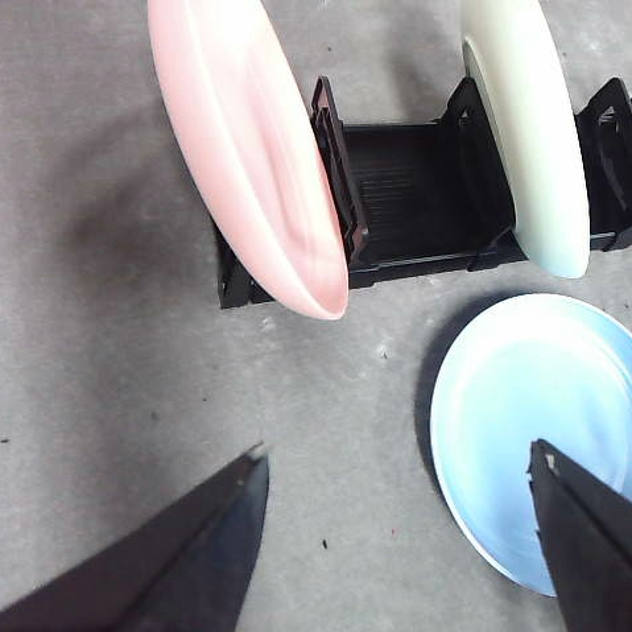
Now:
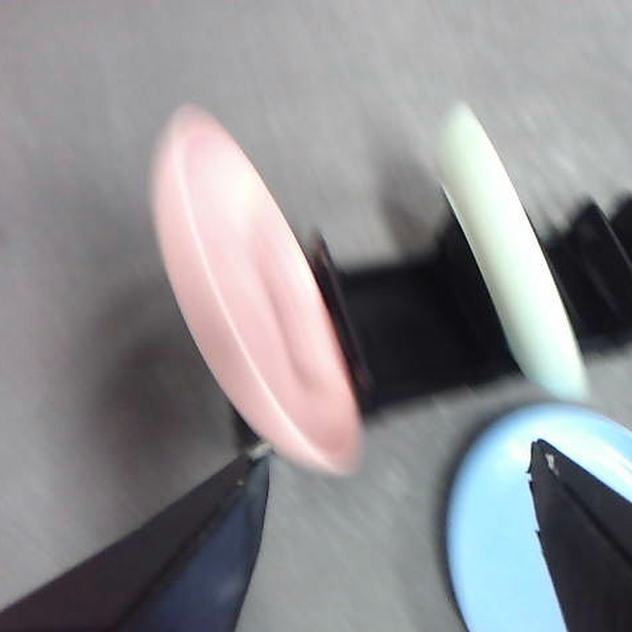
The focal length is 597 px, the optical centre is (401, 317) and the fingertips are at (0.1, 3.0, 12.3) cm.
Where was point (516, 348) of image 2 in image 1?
[525, 232]
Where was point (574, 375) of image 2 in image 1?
[581, 265]
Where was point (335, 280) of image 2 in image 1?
[339, 135]
